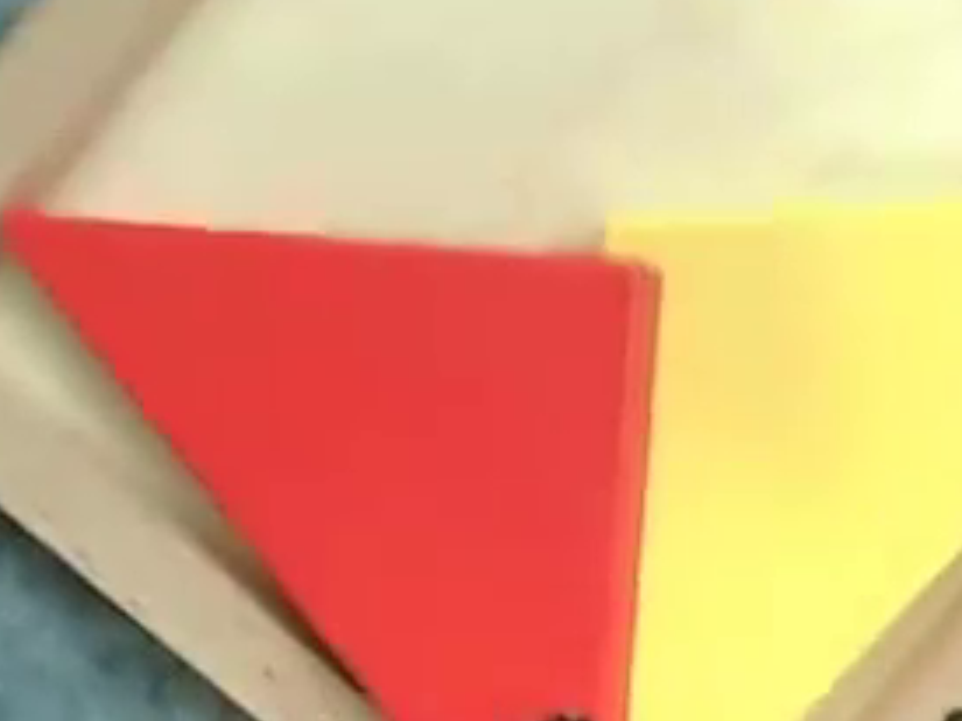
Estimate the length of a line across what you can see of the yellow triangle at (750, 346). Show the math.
Physical size ≈ 4.8 cm
Opposite edges: (621, 219), (961, 552)
Apparent size = √((961 − 621)² + (552 − 219)²) = 476 px
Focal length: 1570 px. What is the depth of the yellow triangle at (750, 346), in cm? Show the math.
Depth = focal length × physical size / apparent size = 1570 × 4.8 / 476 = 15.8 cm
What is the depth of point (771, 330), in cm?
15.7
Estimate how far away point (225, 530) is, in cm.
16.8
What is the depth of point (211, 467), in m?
0.161
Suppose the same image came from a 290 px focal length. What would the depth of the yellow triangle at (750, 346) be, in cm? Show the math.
Depth = focal length × physical size / apparent size = 290 × 4.8 / 476 = 2.9 cm
